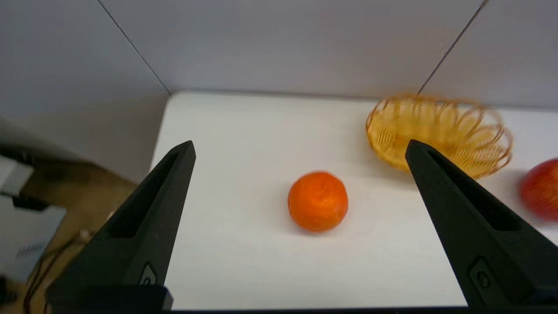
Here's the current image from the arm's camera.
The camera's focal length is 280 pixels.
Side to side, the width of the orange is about 7.1cm.
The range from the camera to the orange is 32.5cm.
